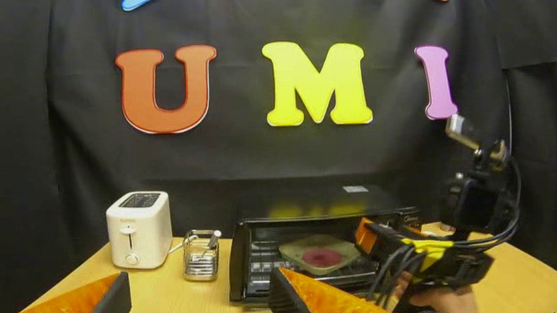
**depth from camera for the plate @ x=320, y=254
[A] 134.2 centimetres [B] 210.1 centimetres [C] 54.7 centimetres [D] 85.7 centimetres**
C

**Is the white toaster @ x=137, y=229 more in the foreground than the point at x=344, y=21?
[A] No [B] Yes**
B

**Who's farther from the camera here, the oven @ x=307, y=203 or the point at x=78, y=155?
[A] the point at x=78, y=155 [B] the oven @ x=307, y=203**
A

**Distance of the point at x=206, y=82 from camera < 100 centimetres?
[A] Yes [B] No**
A

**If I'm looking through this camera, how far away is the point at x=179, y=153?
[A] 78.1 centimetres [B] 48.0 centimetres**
A

